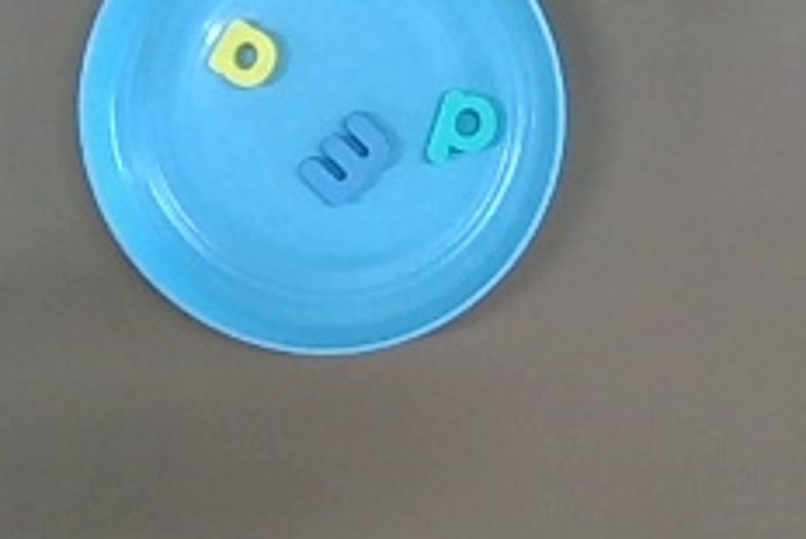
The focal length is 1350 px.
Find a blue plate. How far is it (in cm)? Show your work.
Location: (321, 92)
Edge pixels: (81, 113), (564, 113)
Apparent size = 564 - 81 = 483 px
True size ≈ 19.8 cm
Depth = focal length · true size / apparent size = 1350 · 19.8 / 483 = 55.3 cm
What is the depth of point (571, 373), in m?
0.578
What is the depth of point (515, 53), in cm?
55.7
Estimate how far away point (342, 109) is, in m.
0.565
